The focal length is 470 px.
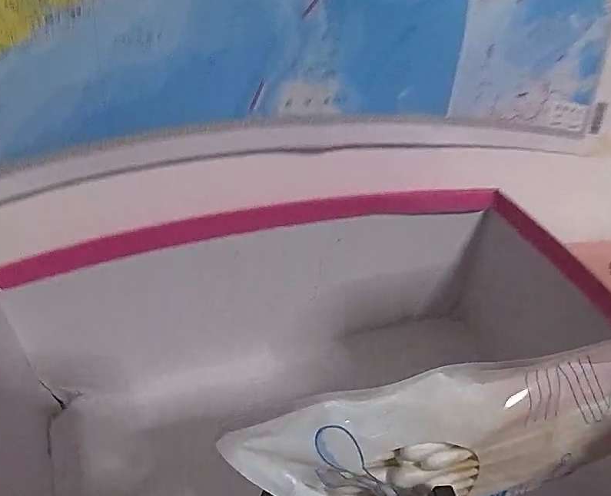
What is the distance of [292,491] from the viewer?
100mm

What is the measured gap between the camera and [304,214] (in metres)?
0.246

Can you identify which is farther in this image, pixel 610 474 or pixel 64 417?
pixel 64 417

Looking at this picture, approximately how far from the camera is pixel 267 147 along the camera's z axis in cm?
25.4

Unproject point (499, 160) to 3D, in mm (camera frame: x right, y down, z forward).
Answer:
(131, -67, 309)

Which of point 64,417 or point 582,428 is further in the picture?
point 64,417

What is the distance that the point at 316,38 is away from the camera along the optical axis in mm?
230

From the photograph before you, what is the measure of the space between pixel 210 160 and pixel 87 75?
0.082 meters

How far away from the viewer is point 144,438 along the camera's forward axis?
9.31 inches

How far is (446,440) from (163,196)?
7.85 inches

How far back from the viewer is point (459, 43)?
0.252m

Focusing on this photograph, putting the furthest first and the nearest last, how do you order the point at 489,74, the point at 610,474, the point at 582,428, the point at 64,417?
the point at 489,74, the point at 64,417, the point at 610,474, the point at 582,428

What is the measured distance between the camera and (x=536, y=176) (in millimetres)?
325

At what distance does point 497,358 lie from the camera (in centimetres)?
28.8

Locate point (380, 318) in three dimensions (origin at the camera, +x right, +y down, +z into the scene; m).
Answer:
(0.050, 0.046, 0.307)

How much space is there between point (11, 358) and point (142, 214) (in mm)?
103

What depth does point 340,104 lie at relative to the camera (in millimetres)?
253

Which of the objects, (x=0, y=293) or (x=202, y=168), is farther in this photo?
(x=202, y=168)

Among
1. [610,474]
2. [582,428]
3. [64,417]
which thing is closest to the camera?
[582,428]

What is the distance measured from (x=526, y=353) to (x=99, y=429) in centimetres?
25.9

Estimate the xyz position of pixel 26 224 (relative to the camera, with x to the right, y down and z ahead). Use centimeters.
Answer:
(-15.0, -2.2, 22.6)

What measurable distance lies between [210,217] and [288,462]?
0.150 m

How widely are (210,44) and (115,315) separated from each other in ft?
0.478
